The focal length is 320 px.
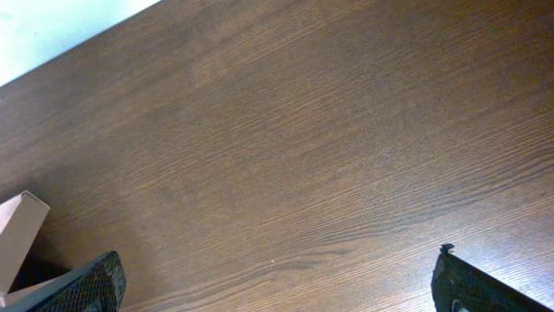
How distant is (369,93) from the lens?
0.395m

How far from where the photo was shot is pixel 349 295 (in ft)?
1.250

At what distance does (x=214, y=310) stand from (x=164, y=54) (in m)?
0.358

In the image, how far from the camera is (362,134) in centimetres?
39.3

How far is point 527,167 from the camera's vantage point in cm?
35.6

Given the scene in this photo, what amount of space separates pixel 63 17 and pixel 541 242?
0.656 metres

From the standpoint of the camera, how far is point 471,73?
0.375 metres

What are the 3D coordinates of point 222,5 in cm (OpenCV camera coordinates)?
(-7.7, -21.3, 44.2)

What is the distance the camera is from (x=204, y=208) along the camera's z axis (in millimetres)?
423

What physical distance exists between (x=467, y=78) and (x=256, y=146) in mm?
273

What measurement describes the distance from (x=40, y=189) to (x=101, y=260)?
1.624ft

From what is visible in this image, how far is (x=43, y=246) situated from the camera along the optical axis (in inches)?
18.26

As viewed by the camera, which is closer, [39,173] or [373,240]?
[373,240]

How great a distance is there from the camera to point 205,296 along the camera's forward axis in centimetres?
41.3

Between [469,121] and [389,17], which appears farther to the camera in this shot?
[389,17]

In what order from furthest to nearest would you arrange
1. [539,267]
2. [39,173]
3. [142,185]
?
[39,173]
[142,185]
[539,267]

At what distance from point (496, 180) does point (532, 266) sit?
10.0 cm

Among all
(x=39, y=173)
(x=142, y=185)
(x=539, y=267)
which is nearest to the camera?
(x=539, y=267)

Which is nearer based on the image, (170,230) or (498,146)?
(498,146)

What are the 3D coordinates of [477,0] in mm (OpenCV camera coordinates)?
(247, -191, 381)

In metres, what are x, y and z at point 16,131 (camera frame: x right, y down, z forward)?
(-0.406, -0.039, 0.490)

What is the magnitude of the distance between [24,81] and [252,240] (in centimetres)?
43.8

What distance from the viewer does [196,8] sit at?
450 millimetres
